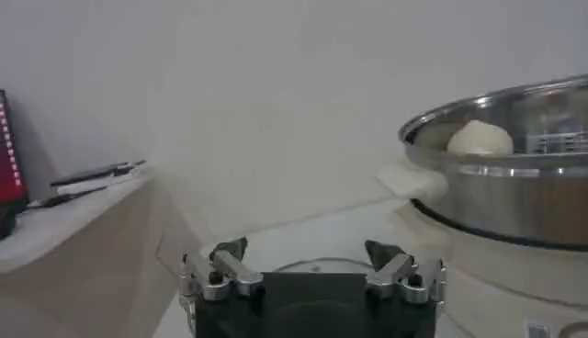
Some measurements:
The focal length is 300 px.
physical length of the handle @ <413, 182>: 3 inches
